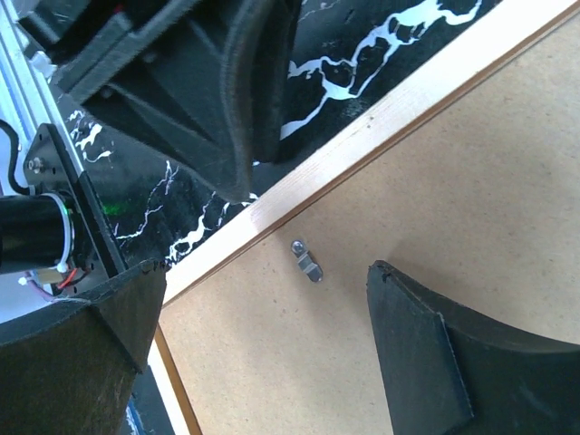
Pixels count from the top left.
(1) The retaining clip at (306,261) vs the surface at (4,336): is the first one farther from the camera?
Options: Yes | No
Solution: Yes
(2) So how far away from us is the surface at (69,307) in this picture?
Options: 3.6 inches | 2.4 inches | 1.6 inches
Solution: 3.6 inches
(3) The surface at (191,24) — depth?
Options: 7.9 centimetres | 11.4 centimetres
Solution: 11.4 centimetres
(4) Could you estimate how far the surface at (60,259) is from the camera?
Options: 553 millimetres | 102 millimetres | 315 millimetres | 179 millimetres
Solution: 315 millimetres
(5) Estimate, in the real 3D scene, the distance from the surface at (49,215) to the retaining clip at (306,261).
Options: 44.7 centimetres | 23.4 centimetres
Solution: 23.4 centimetres
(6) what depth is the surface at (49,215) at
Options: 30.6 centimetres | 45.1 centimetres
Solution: 30.6 centimetres
